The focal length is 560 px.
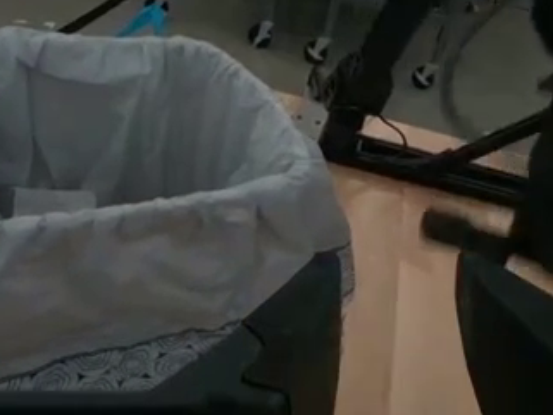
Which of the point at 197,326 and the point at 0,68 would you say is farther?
the point at 0,68

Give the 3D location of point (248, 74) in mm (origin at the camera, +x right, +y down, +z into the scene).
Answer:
(-17, -88, 370)

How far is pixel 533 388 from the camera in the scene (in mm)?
70

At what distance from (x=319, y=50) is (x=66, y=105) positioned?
8.191 ft

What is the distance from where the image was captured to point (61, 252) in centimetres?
24.2

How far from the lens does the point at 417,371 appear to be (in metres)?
0.559

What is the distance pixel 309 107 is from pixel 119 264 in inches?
25.46

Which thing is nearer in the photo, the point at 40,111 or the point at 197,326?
the point at 197,326

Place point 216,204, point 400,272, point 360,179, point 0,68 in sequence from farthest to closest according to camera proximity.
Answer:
point 360,179 > point 400,272 > point 0,68 > point 216,204

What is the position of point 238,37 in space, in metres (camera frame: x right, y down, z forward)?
(-0.190, -0.894, 2.935)

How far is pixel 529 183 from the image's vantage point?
14.69 inches

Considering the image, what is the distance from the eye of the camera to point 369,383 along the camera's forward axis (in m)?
0.542

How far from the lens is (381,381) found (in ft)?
1.790

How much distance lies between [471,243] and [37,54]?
30.5cm

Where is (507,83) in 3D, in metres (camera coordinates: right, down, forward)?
(1.378, -0.741, 3.151)

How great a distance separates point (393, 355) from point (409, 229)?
0.214m

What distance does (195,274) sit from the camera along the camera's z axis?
0.277m

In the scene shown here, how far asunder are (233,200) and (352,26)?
3.033 m

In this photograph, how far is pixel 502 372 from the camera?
8.0 cm

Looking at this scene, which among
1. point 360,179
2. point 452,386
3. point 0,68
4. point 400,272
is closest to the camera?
point 0,68

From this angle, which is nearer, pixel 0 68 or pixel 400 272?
pixel 0 68

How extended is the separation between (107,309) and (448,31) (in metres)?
3.216

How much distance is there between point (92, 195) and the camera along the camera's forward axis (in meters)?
0.413
